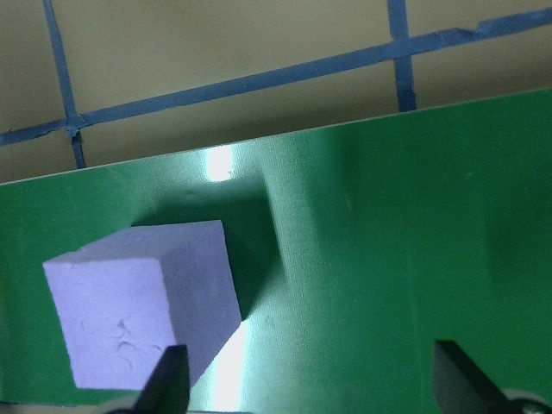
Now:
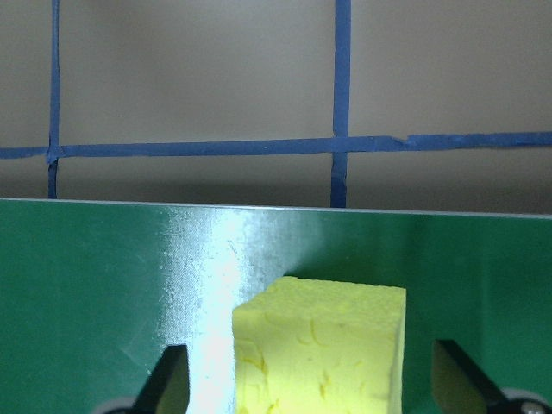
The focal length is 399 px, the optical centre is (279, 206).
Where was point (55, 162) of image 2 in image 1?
[78, 133]
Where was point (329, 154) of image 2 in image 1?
[391, 62]
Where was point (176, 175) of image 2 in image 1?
[218, 120]
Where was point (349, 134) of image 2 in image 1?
[411, 35]
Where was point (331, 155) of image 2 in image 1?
[393, 62]
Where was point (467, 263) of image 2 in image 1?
out of view
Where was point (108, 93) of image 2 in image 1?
[121, 44]
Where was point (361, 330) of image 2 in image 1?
moved
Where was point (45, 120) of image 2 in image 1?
[55, 89]
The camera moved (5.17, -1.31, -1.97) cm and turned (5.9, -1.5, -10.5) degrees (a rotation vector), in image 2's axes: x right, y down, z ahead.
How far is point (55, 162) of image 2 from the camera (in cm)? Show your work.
In image 1: (78, 133)
Lens distortion: small
With the camera's turn undone = (78, 133) rotated by (-5.9, 1.5, 10.5) degrees = (107, 142)
Disparity in x = 107 - 55 = 52 px
Pixels from centre = 107 - 279 = -172 px
Depth = (focal length × move right - pixels from centre × move ahead) / disparity = (399 × 5.17 - (-172) × (-1.97)) / 52 = (2062.83 - 338.84) / 52 = 1723.99 / 52 = 33.2 cm
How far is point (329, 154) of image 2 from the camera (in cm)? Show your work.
In image 1: (391, 62)
Lens distortion: small
With the camera's turn undone = (391, 62) rotated by (-5.9, 1.5, 10.5) degrees = (419, 129)
Disparity in x = 419 - 329 = 90 px
Pixels from centre = 419 - 279 = 140 px
Depth = (focal length × move right - pixels from centre × move ahead) / disparity = (399 × 5.17 - 140 × (-1.97)) / 90 = (2062.83 - (-275.8)) / 90 = 2338.63 / 90 = 26.0 cm
